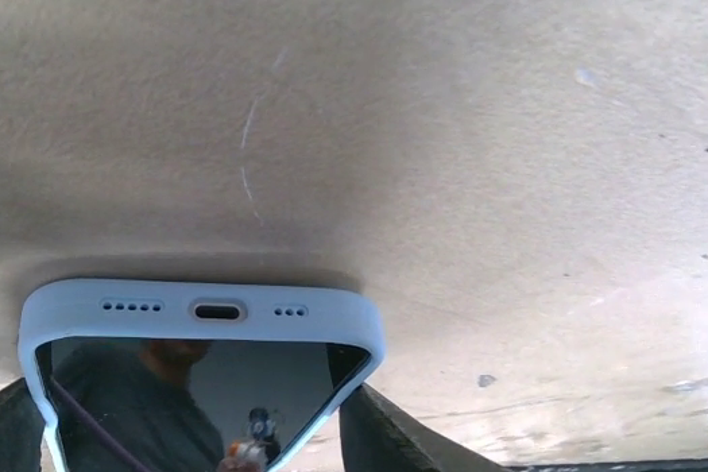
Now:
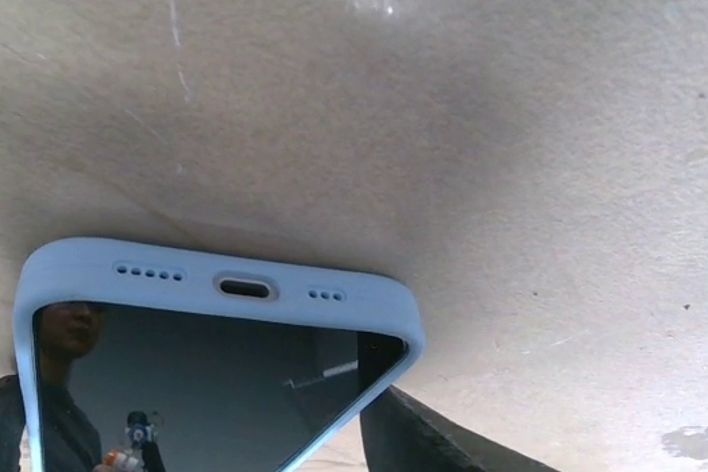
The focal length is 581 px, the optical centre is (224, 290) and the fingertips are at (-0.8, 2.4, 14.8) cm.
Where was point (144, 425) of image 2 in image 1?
[265, 419]
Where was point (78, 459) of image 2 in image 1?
[201, 453]
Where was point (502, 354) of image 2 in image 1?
[549, 317]
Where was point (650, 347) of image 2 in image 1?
[684, 287]
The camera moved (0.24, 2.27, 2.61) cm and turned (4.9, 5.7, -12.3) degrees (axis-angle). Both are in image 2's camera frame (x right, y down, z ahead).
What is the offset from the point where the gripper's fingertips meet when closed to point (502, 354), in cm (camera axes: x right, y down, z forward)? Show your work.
In image 1: (549, 317)
Lens distortion: small
Corrected for the turn = (549, 317) rotated by (-4.9, -5.7, 12.3) degrees = (463, 425)
Disparity in y = 425 - 354 = 71 px
Pixels from centre = 425 - 290 = 135 px
Depth = (focal length · move down - pixels from centre · move ahead) / disparity = (581 · 2.27 - 135 · 2.61) / 71 = (1318.87 - 352.35) / 71 = 966.52 / 71 = 13.6 cm
Right of the camera = (x - centre x) · depth / focal length = (502 - 224) · 13.6 / 581 = 6.5 cm
Down from the camera = (y - centre y) · depth / focal length = (354 - 290) · 13.6 / 581 = 1.5 cm
From the fingertips = (right, down, depth) - fingertips = (6.5, 1.5, 13.6) - (-0.8, 2.4, 14.8) = (7.3, -0.9, -1.2) cm
Would the fingertips close on that exact spot? no
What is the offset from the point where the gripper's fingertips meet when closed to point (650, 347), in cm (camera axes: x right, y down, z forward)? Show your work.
In image 1: (684, 287)
Lens distortion: small
Corrected for the turn = (684, 287) rotated by (-4.9, -5.7, 12.3) degrees = (587, 421)
Disparity in y = 421 - 347 = 74 px
Pixels from centre = 421 - 290 = 131 px
Depth = (focal length · move down - pixels from centre · move ahead) / disparity = (581 · 2.27 - 131 · 2.61) / 74 = (1318.87 - 341.91) / 74 = 976.96 / 74 = 13.2 cm
Right of the camera = (x - centre x) · depth / focal length = (650 - 224) · 13.2 / 581 = 9.7 cm
Down from the camera = (y - centre y) · depth / focal length = (347 - 290) · 13.2 / 581 = 1.3 cm
From the fingertips = (right, down, depth) - fingertips = (9.7, 1.3, 13.2) - (-0.8, 2.4, 14.8) = (10.5, -1.1, -1.6) cm
Would the fingertips close on that exact spot? no
